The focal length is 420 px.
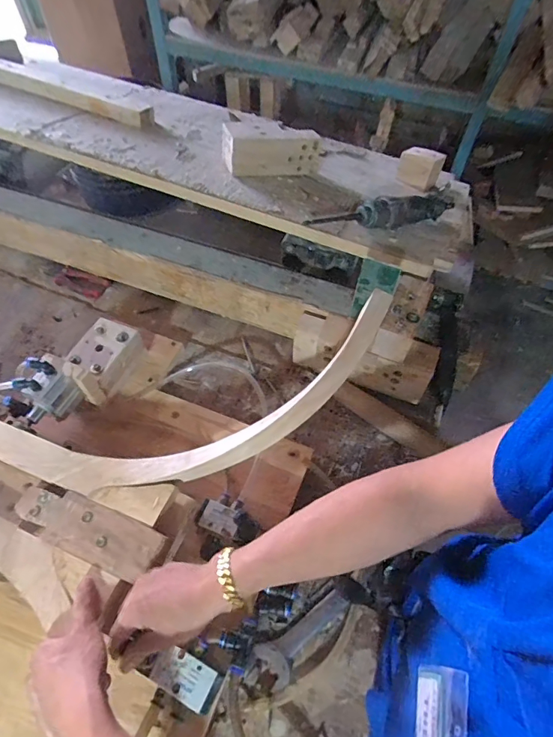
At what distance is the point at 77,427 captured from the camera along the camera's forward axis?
2.117ft

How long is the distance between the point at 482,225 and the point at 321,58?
835mm

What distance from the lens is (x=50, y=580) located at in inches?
18.03

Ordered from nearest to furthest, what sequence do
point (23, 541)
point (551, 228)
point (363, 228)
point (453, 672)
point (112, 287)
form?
point (453, 672), point (23, 541), point (363, 228), point (112, 287), point (551, 228)

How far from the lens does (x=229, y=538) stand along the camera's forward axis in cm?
54.7

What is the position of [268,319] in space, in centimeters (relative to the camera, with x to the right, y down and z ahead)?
(-1.4, -8.8, 74.7)

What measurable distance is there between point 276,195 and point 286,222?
2.97 inches

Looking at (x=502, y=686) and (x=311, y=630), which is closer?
(x=502, y=686)

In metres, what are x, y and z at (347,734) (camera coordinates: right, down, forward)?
(0.080, 0.412, 0.471)

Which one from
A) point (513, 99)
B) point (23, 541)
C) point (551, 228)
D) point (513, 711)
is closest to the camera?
point (513, 711)

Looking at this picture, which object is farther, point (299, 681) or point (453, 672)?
point (299, 681)

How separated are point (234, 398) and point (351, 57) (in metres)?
1.30

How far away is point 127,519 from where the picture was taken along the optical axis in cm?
49.5

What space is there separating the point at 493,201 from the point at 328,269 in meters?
1.12

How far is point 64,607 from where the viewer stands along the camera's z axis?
0.45 metres

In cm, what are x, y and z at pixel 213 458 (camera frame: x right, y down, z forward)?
(-8.0, 11.5, 53.4)

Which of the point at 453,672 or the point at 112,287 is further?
the point at 112,287

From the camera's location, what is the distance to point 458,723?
252mm

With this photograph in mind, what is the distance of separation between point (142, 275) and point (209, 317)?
0.481ft

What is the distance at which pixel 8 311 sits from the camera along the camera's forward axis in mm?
811

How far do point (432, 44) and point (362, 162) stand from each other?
0.83 meters

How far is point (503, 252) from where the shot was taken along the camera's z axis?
1.62m

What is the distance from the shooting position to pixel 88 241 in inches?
30.83
